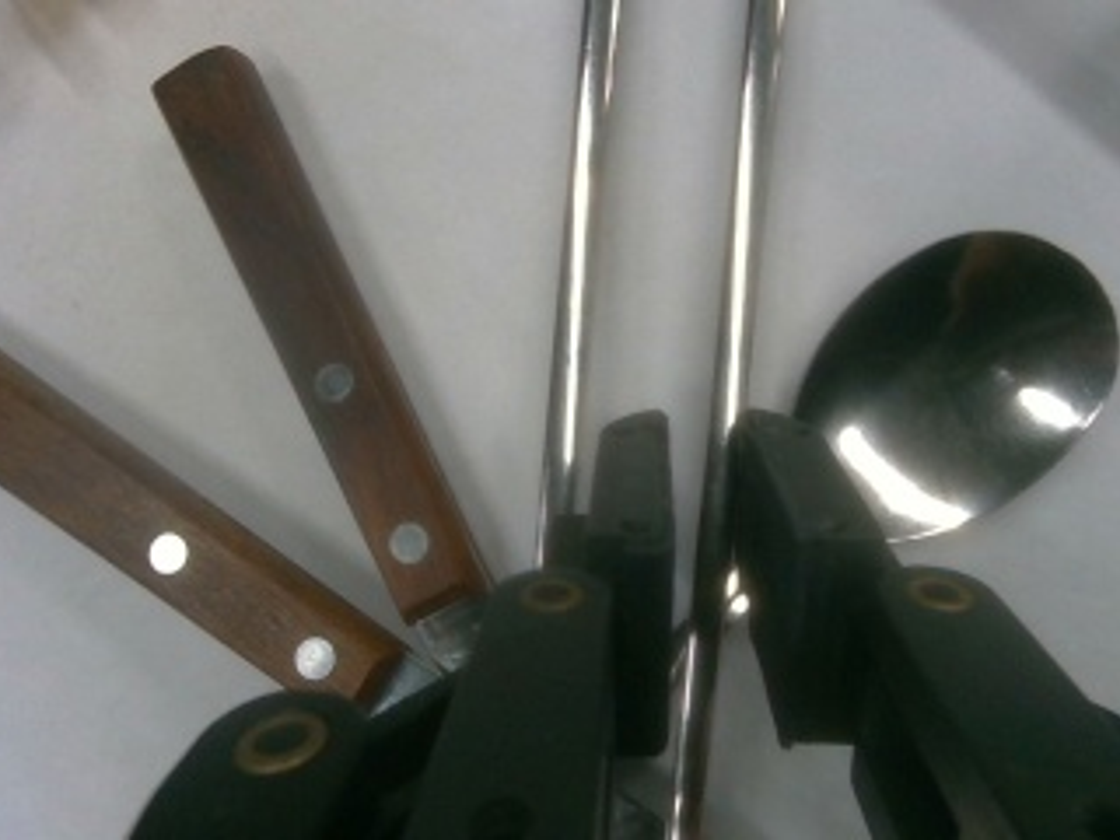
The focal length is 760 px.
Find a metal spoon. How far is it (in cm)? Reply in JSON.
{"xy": [960, 379], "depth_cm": 10.5}
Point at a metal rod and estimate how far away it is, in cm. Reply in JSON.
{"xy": [757, 117], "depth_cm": 12.5}
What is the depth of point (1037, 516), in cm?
11.4
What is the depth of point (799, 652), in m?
0.073
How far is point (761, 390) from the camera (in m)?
0.120
